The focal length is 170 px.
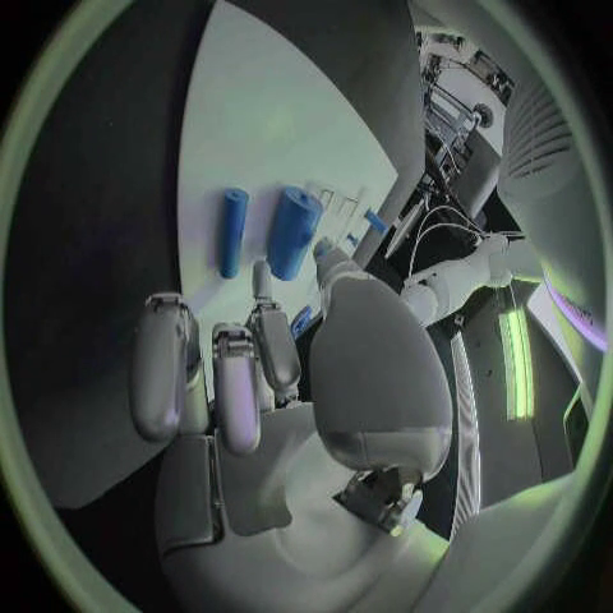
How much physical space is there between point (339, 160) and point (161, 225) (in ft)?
0.513

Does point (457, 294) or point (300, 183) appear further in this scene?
point (457, 294)

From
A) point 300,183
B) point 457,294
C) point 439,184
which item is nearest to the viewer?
point 300,183

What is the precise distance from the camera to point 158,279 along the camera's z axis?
8.7 cm

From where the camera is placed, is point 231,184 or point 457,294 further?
point 457,294

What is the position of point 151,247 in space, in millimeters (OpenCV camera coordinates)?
(-86, -26, 73)

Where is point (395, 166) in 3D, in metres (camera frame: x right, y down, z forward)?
(0.175, -0.211, 0.259)

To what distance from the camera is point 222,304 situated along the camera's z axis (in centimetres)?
15.2

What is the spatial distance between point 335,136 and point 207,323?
0.592ft

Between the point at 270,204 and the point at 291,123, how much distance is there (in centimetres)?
5.1

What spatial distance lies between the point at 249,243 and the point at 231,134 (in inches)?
2.79

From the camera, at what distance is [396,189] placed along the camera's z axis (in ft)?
1.171

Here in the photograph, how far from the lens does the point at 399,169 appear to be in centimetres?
28.1

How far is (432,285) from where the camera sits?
1.164ft

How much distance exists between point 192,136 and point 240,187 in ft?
0.137

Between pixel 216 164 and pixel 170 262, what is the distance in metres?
0.056

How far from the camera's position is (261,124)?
0.076 meters

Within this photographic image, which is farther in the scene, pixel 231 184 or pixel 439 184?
pixel 439 184

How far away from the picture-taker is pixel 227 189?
0.296 ft

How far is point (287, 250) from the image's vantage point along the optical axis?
0.432 feet

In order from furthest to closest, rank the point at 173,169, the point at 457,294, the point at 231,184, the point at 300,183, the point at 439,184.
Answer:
the point at 439,184 → the point at 457,294 → the point at 300,183 → the point at 231,184 → the point at 173,169

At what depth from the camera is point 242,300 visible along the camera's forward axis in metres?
0.174

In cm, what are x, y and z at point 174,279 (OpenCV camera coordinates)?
(-8.8, -1.4, 9.8)
